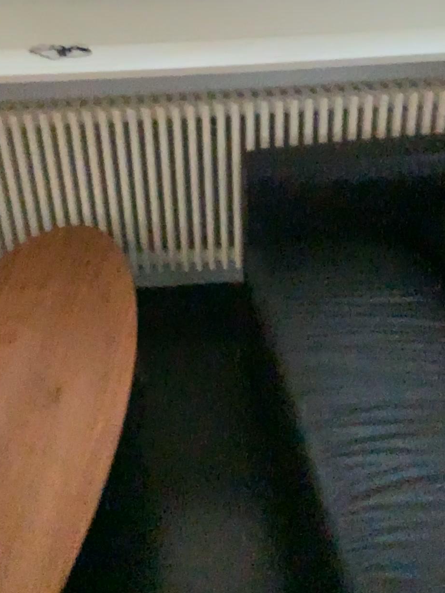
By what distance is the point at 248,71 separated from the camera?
7.36 feet

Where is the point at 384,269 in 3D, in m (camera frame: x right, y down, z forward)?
(0.45, -0.08, 2.16)

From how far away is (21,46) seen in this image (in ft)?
8.05

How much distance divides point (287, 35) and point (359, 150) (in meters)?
0.47

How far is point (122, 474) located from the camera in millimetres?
2086

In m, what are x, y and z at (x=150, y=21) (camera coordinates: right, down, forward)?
(-0.23, -0.89, 2.44)

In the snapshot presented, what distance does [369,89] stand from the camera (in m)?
2.40

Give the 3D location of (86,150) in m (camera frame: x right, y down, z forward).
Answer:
(-0.45, -0.48, 2.49)

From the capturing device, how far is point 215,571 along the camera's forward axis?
5.97ft

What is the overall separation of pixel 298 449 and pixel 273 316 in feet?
1.12

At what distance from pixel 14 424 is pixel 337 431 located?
69 cm

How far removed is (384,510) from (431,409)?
32 cm

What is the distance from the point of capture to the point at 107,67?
2305 mm

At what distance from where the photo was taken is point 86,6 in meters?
2.42

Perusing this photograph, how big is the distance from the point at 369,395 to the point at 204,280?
1.17 m

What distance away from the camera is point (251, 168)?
2212 mm

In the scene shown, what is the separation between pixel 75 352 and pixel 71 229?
0.69 metres

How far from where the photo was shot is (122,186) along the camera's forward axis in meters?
2.57
